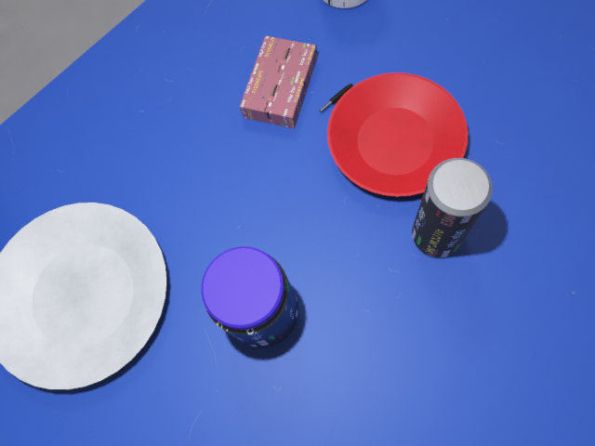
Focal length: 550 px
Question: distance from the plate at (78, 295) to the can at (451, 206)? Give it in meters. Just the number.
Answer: 0.398

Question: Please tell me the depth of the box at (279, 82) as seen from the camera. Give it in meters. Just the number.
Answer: 0.630

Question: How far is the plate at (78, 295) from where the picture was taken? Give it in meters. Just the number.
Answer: 0.590

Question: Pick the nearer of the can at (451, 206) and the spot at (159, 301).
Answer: can at (451, 206)

